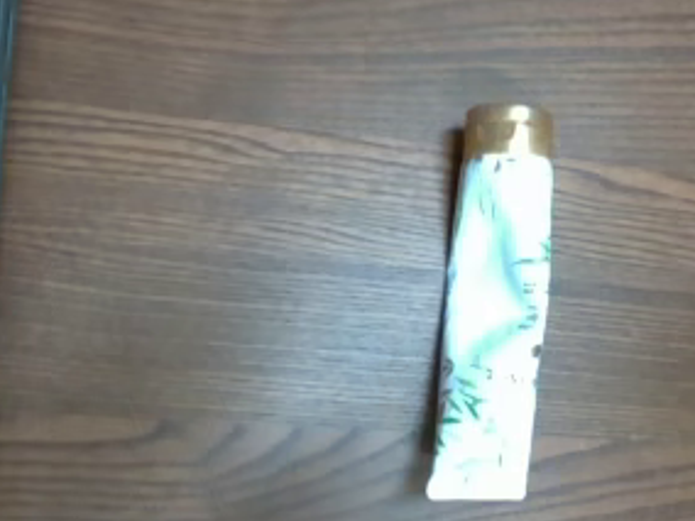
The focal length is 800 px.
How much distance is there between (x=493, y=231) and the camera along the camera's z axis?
1.367 feet

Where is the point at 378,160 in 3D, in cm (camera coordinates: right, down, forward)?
(1.9, -5.6, 45.7)

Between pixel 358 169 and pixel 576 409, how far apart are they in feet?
0.610

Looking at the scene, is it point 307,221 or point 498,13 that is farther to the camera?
point 498,13

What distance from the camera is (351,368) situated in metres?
0.438

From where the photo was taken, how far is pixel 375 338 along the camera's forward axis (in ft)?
1.449

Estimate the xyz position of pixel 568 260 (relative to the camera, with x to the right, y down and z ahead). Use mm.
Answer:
(131, 0, 458)

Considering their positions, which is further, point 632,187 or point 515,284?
point 632,187

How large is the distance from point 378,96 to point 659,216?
183mm

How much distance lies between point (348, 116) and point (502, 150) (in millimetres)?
93

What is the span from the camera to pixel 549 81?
0.474m

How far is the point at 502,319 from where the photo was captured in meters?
0.408

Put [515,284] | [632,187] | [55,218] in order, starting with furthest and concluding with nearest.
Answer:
[632,187] → [55,218] → [515,284]

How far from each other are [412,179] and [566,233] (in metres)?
0.096

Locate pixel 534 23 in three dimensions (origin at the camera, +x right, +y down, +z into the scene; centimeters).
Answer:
(11.3, -14.2, 47.8)

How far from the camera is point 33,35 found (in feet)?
1.476

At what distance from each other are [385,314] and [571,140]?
154mm

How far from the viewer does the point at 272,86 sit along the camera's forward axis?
458 millimetres

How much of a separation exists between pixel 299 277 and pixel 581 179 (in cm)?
17.6

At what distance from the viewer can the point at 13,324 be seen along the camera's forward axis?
42.7 cm

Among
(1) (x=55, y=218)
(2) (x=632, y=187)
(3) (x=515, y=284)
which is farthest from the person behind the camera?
(2) (x=632, y=187)

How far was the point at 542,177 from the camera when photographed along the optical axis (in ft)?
1.360

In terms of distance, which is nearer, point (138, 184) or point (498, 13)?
point (138, 184)
